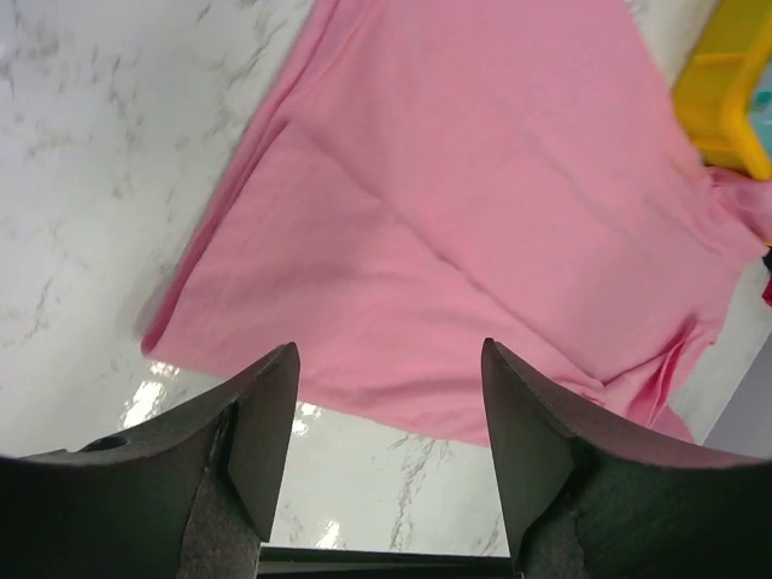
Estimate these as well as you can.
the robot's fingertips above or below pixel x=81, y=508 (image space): Above.
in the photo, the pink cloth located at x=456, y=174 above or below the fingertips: Above.
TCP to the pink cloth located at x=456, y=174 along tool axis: 16.5 cm.
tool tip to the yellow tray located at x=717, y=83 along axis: 26.8 cm.
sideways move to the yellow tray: 25.0 cm right.
